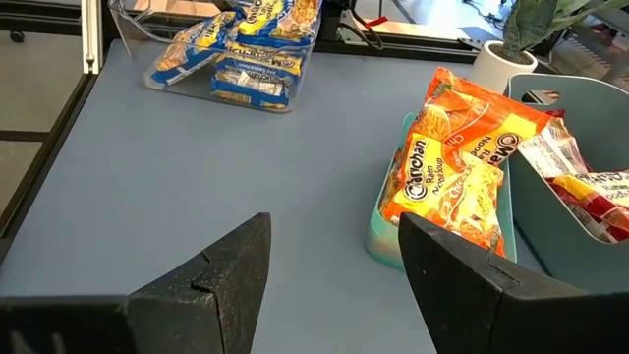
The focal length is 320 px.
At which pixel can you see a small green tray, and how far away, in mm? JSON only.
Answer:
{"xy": [378, 241], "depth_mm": 305}

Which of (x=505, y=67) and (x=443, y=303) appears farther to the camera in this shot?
(x=505, y=67)

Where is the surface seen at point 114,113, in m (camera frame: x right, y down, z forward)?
(-0.251, -0.079, 0.405)

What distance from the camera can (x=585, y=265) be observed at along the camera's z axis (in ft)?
0.977

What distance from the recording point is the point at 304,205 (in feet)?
1.171

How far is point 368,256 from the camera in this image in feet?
1.068

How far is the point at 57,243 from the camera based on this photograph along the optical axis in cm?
28.2

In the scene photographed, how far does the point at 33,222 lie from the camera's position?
291mm

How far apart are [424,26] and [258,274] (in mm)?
826

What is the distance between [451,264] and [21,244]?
0.352 meters

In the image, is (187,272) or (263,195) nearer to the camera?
(187,272)

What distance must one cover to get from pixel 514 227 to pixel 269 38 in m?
0.389

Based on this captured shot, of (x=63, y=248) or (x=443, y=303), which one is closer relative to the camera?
(x=443, y=303)

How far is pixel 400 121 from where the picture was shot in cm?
49.7

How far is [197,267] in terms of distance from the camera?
0.068 metres

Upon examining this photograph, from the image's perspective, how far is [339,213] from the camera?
356mm

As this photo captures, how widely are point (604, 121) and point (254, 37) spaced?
0.488m

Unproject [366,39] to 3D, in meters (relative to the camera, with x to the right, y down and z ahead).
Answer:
(0.107, -0.263, 0.620)
